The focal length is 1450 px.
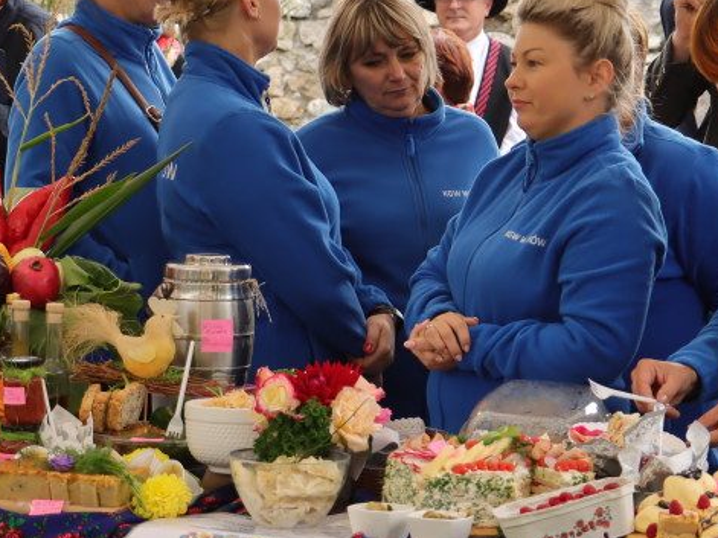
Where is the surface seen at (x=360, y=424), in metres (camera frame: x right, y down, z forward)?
(0.00, 0.27, 2.55)

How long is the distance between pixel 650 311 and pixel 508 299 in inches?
19.4

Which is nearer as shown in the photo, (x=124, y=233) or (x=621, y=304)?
(x=621, y=304)

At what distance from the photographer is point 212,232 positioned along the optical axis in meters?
3.25

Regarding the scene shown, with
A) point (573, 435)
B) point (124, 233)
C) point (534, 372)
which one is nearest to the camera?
point (573, 435)

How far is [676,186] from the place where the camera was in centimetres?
342

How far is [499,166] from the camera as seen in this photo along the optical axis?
3294 mm

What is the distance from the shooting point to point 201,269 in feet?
9.57

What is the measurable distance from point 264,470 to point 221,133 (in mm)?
932

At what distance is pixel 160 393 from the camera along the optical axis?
2959 mm

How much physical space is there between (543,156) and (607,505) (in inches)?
40.5

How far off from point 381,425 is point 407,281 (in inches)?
43.3

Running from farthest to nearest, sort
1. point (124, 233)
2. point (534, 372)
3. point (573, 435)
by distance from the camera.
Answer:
point (124, 233) → point (534, 372) → point (573, 435)

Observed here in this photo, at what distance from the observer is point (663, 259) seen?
10.5 feet

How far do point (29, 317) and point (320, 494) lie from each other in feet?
2.63

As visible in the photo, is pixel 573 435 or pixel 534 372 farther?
pixel 534 372

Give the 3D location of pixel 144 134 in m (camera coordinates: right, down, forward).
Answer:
(-0.53, -0.33, 3.60)

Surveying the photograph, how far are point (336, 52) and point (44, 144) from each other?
0.75 meters

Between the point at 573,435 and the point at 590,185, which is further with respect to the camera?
the point at 590,185

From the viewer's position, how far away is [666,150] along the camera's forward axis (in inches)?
136

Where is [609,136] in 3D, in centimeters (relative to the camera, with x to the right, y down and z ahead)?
(53, -28, 308)

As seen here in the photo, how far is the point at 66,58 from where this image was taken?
359 cm

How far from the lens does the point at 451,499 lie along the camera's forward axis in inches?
93.9
